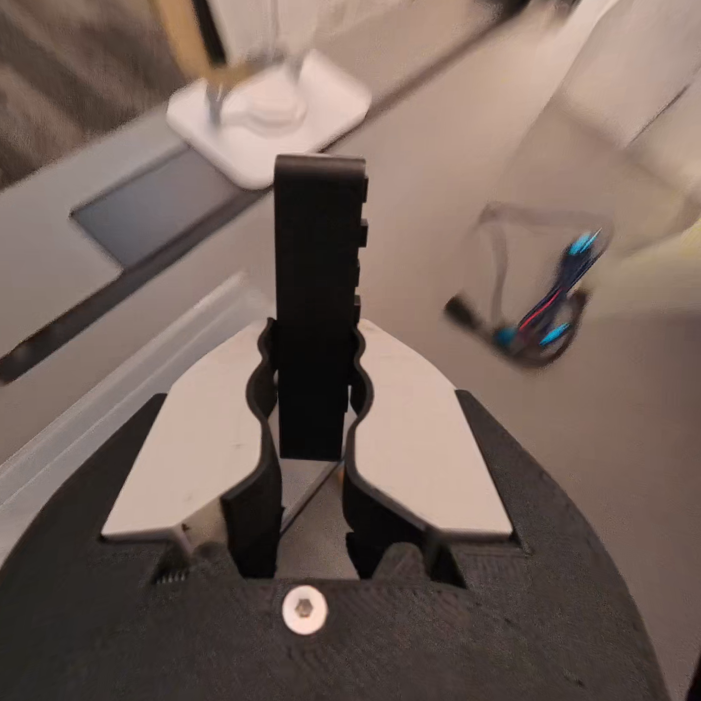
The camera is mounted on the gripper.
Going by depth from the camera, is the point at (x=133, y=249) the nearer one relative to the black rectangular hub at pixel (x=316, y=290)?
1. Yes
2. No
2
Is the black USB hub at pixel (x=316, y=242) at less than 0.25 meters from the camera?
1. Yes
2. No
1
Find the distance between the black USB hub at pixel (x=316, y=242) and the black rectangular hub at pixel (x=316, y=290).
0.014 meters
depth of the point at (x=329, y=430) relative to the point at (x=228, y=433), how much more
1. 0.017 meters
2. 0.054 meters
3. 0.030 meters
2
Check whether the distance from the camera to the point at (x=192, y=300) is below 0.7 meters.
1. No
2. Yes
2
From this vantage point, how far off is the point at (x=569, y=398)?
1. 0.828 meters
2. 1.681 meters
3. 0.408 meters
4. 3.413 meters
3
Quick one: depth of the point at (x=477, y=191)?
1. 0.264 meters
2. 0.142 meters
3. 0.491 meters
3
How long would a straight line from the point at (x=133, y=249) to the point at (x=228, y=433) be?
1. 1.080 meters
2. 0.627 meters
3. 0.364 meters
3
